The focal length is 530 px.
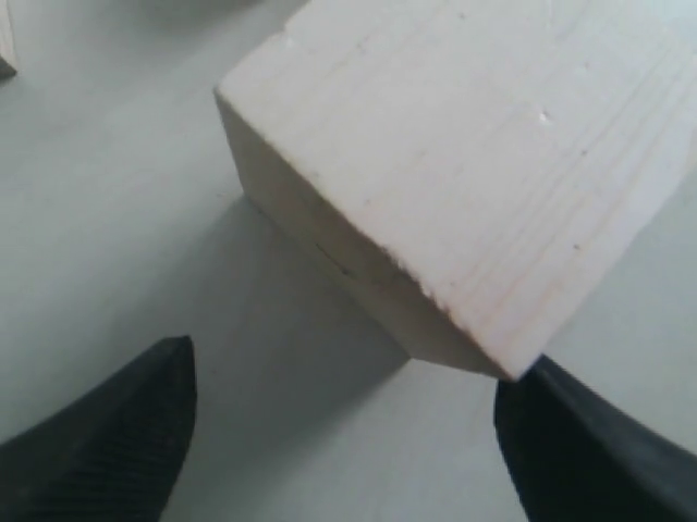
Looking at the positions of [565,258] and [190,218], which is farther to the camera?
[190,218]

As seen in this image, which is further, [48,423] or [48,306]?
[48,306]

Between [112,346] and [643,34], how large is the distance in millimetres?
161

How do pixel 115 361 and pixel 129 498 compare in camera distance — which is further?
pixel 115 361

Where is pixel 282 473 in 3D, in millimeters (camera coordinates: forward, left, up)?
(165, 19, -73)

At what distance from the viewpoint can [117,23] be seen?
0.184 meters

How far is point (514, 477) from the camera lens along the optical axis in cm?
11.0

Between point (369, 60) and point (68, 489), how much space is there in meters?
0.080

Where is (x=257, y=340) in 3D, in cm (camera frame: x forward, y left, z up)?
(17.1, 2.8, -3.3)

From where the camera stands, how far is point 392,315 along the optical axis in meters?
0.138

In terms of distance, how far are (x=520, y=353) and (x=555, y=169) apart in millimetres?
34

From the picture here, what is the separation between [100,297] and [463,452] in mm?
125

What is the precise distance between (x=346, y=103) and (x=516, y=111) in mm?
31

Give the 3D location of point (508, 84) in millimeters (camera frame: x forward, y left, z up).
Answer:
(100, -30, 28)

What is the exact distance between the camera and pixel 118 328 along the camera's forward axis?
0.167 m

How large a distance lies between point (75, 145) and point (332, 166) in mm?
120

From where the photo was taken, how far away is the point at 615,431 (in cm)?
8.2

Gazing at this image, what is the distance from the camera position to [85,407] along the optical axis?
85mm

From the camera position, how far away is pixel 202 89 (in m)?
0.183

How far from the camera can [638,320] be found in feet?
0.618

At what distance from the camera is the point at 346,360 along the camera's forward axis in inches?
6.83
